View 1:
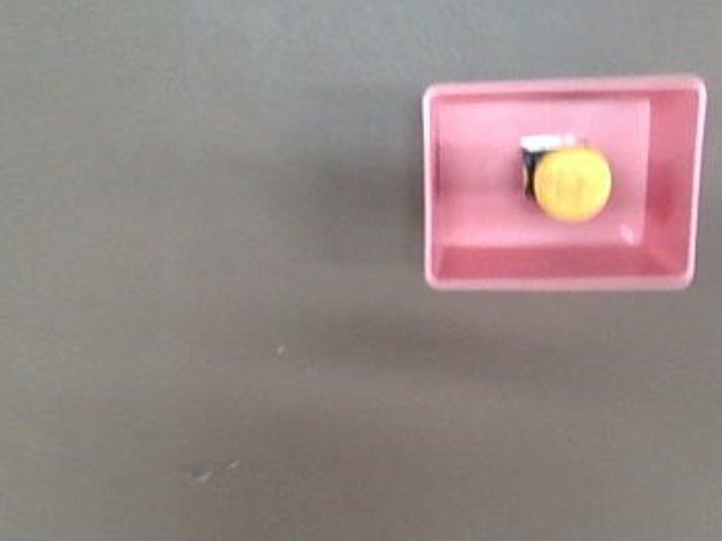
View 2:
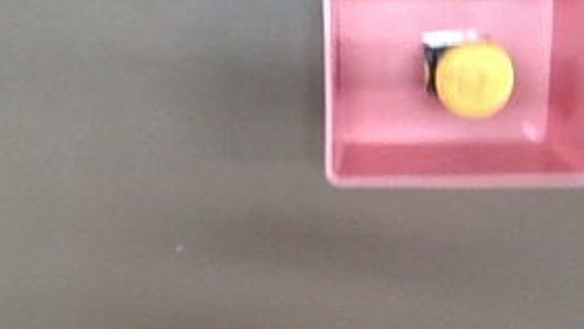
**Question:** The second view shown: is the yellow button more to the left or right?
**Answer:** Right

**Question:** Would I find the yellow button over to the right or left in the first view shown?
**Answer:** Right

